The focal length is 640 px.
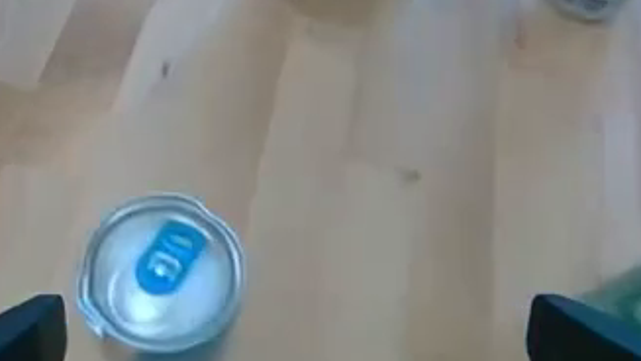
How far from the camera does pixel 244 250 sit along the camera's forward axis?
34.3 cm

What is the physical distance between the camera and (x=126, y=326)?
182 mm

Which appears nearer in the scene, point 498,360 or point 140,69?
point 498,360

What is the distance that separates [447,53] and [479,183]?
98 mm

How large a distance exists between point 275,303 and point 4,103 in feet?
0.644

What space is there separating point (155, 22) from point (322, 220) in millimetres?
170

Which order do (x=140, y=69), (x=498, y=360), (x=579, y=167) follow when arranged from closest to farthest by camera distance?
(x=498, y=360) < (x=140, y=69) < (x=579, y=167)

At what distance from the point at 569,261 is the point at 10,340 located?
1.172 feet

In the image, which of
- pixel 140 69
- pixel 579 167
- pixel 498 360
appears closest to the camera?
pixel 498 360

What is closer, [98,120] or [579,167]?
[98,120]

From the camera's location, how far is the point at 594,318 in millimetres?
99

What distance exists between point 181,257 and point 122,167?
17.3 cm

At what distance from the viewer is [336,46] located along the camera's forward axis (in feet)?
1.402

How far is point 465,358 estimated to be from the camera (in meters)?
0.342

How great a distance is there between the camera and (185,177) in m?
0.356

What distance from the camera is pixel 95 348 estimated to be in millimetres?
299

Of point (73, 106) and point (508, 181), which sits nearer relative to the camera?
point (73, 106)

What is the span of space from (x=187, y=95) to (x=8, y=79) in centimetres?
10.7

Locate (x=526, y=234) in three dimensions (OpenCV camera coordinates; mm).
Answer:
(118, 32, 388)

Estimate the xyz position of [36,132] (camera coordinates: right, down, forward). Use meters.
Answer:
(-0.164, -0.028, 0.348)

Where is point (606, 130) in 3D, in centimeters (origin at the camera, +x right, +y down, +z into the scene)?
(18.3, -3.2, 44.2)

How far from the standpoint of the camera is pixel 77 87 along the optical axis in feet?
1.211

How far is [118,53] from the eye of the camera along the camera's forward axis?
38.7 centimetres
